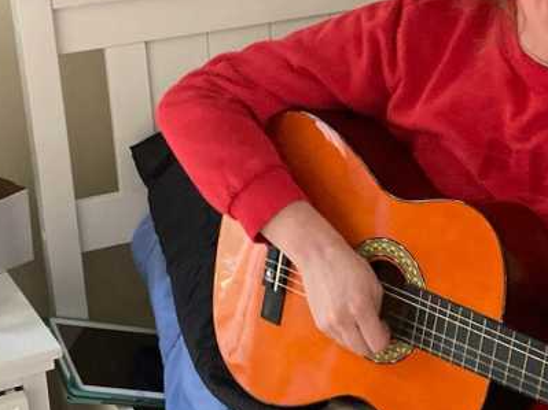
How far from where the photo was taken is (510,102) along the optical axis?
1.49 meters

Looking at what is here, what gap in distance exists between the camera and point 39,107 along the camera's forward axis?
2.01m

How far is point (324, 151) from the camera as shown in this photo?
1.57m

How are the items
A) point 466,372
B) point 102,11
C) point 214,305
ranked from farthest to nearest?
1. point 102,11
2. point 214,305
3. point 466,372

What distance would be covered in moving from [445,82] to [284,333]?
1.11ft

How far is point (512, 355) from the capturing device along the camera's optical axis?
4.32 ft

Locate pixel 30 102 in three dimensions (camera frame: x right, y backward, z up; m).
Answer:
(-0.35, -2.01, 0.15)

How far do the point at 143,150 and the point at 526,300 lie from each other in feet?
2.74

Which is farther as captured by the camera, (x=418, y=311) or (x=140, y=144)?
(x=140, y=144)

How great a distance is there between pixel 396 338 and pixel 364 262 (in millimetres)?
86

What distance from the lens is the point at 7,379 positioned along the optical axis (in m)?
1.77

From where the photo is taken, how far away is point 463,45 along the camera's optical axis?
157cm

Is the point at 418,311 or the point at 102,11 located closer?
the point at 418,311

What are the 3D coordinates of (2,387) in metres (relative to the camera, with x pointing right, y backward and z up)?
(-0.35, -1.78, -0.23)

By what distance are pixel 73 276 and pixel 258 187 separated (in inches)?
25.5

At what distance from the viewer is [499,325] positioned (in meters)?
1.33

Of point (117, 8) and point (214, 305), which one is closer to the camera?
point (214, 305)

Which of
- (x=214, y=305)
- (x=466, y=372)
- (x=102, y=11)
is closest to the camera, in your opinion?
(x=466, y=372)

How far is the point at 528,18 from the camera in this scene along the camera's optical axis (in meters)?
1.47

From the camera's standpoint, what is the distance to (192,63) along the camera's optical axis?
6.90 ft

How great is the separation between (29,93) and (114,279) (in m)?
0.41

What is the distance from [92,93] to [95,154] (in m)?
0.10

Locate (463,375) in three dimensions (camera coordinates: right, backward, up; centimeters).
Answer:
(19, -139, -17)
